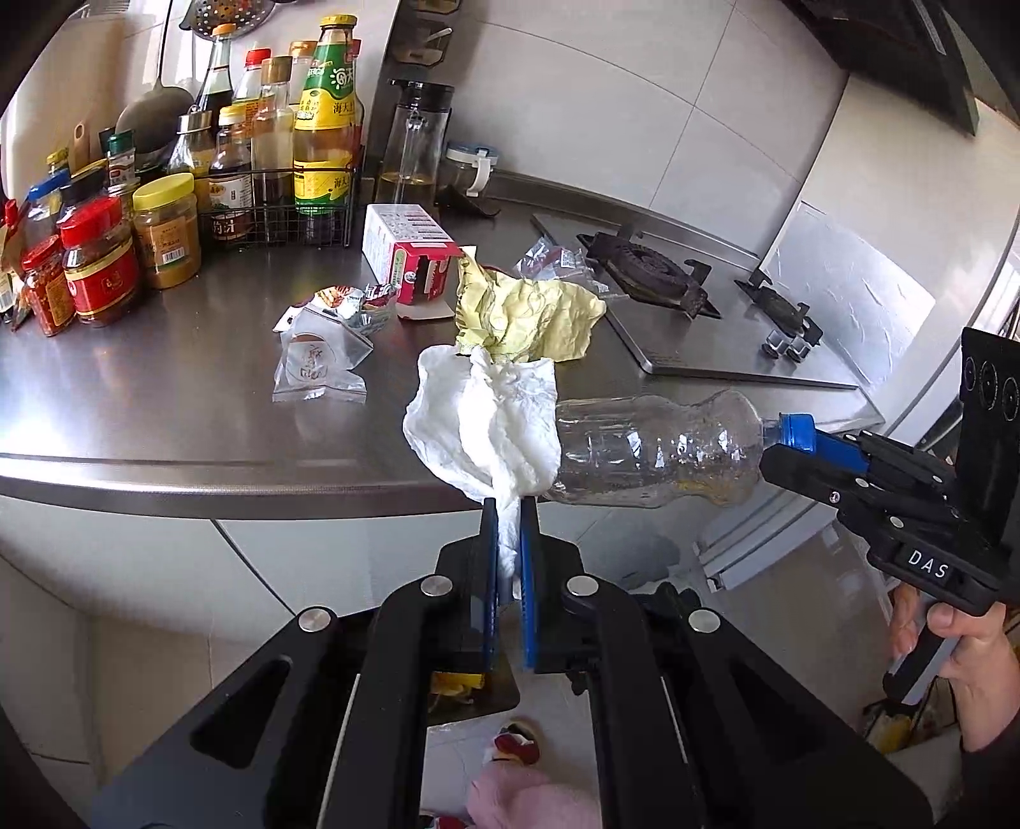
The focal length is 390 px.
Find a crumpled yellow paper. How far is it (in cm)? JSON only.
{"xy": [530, 313], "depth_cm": 30.6}
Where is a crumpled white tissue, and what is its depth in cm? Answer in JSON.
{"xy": [488, 425], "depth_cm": 12.9}
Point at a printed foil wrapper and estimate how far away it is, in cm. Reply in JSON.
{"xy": [348, 303], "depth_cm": 23.3}
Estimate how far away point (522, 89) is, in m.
0.510
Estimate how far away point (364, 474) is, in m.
0.217
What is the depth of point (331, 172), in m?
0.322
